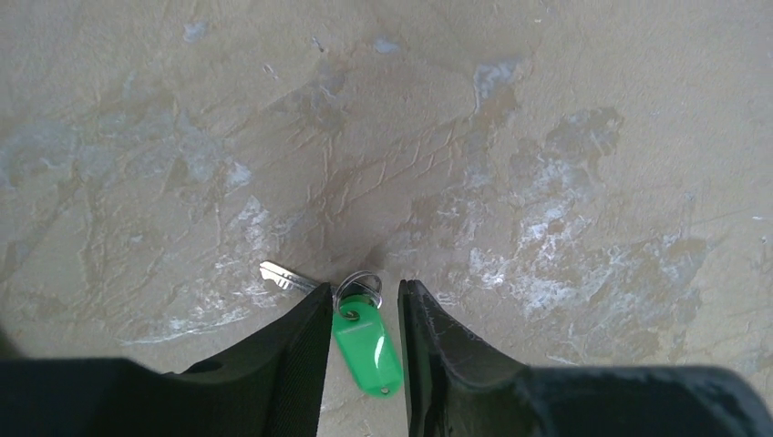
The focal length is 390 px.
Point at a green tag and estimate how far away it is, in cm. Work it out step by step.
Position in the image: (363, 340)
Endpoints: (344, 358), (390, 337)
Apparent size = sqrt((390 - 344)**2 + (358 - 337)**2) = 51 px
Actual size ~ 2.2 cm
Distance from the camera = focal length * actual size / apparent size = 390 * 2.2 / 51 = 16.8 cm
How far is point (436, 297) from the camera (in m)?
0.176
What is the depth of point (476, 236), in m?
0.174
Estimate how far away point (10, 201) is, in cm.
14.2
